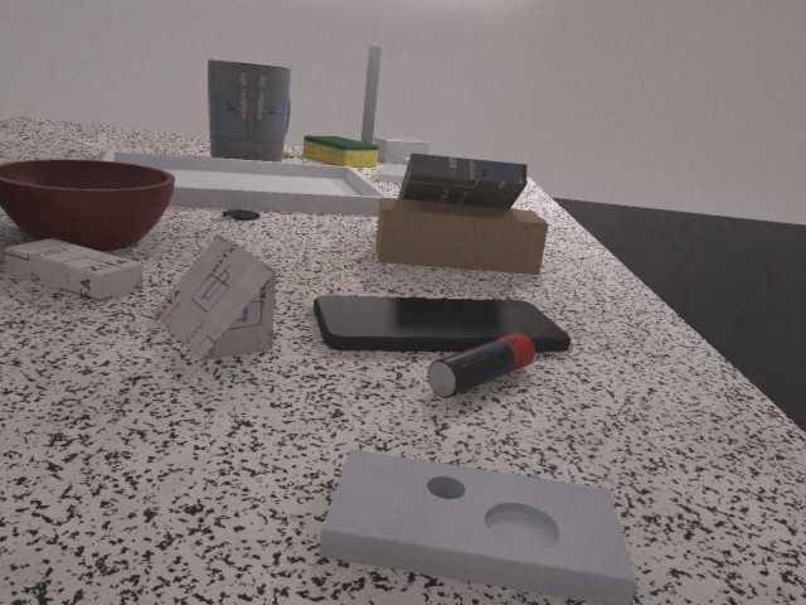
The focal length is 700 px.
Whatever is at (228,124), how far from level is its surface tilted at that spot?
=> around 87 deg
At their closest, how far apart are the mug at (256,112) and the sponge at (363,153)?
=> around 6.6 cm
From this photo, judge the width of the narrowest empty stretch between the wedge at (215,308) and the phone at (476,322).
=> around 2.8 cm
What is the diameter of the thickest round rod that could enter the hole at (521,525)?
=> around 2.4 cm
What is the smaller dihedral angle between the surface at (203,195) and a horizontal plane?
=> around 89 deg
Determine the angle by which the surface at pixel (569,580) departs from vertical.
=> around 0 deg
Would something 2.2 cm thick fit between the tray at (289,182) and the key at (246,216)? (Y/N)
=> N
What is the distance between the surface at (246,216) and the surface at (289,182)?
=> around 19.2 cm
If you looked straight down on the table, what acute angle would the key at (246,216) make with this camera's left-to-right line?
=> around 62 deg
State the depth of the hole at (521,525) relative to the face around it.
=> around 0.3 cm
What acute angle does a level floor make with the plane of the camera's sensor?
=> around 71 deg
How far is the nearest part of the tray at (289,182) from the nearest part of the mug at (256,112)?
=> around 1.3 cm
